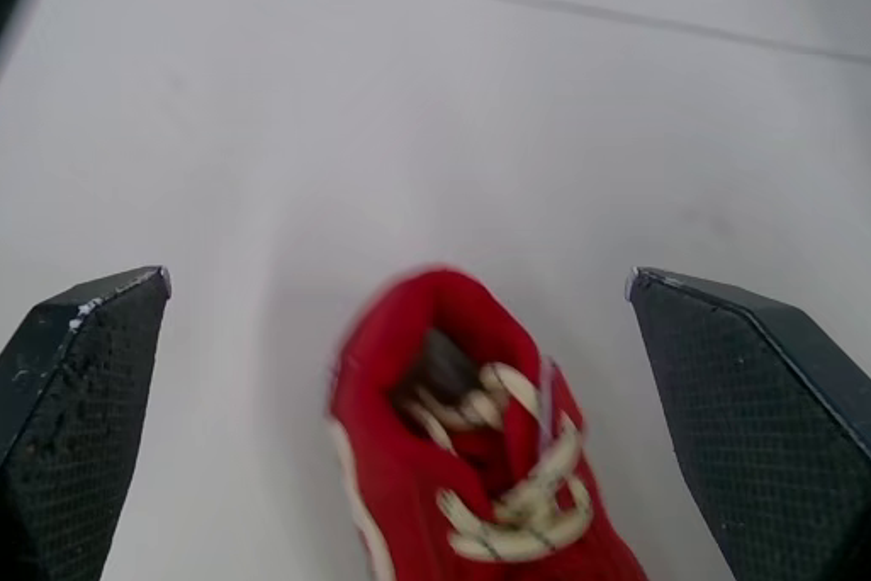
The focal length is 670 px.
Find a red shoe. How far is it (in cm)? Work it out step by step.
Position in the image: (494, 546)
Edge pixels: (364, 538), (582, 448)
Span in pixels = √((582 - 364)² + (538 - 448)²) = 236 px
Physical span ≈ 5.8 cm
Distance = focal length × physical span / span in pixels = 670 × 5.8 / 236 = 16.5 cm
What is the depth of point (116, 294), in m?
0.080
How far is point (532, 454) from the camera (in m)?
0.162
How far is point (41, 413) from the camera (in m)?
0.062
